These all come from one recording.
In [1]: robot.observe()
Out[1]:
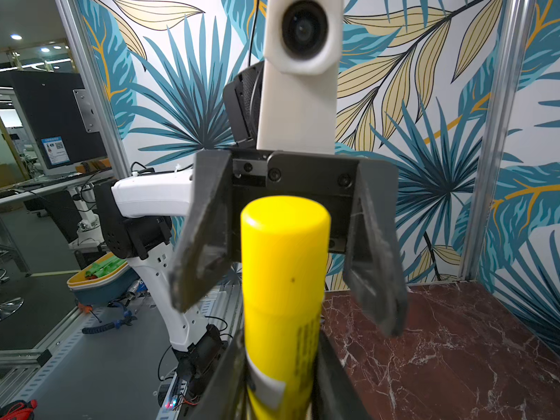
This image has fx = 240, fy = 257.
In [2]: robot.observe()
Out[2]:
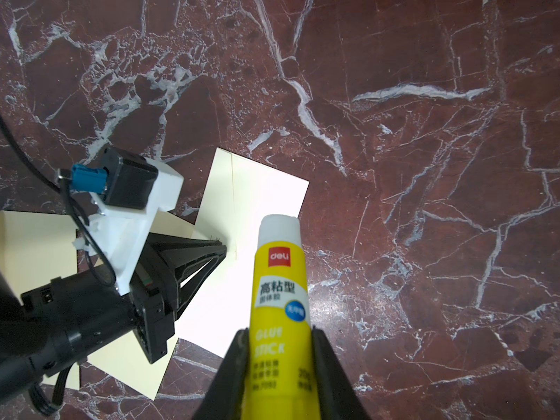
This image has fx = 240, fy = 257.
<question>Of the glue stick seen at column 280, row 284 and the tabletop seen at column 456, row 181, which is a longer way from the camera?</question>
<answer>the tabletop</answer>
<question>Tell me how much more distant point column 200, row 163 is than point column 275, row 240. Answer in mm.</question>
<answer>approximately 161 mm</answer>
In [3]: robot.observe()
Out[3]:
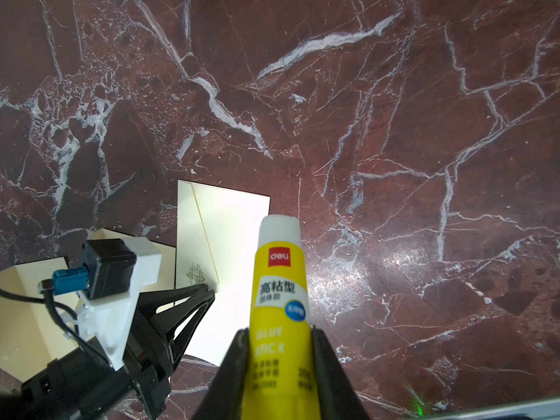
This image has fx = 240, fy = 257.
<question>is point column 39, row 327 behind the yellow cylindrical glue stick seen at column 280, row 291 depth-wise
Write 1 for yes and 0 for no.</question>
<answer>1</answer>
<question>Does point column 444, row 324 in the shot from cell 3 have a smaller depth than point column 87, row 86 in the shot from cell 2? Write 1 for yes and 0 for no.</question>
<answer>1</answer>
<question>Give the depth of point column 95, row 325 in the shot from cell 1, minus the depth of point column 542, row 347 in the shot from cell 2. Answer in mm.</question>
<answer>477 mm</answer>
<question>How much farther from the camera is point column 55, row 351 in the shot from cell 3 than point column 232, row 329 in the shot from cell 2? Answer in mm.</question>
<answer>102 mm</answer>
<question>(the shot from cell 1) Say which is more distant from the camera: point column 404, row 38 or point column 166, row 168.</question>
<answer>point column 166, row 168</answer>
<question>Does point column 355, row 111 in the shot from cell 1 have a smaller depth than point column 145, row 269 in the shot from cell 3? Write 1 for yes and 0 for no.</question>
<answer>0</answer>
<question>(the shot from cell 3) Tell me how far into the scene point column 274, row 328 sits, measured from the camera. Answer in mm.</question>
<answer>approximately 83 mm</answer>
